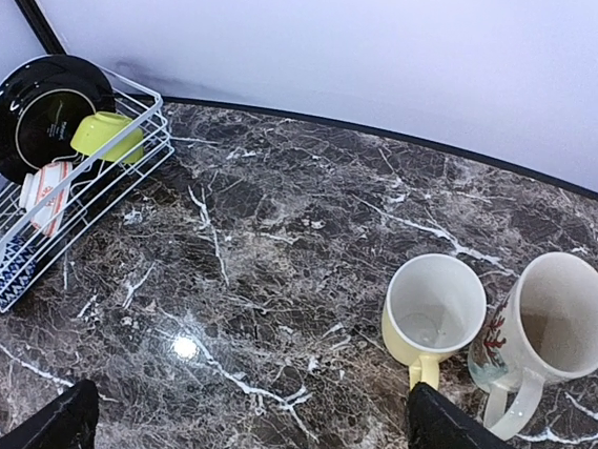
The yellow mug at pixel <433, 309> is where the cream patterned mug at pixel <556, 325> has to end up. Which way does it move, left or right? left
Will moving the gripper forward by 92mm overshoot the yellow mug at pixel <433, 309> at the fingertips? No
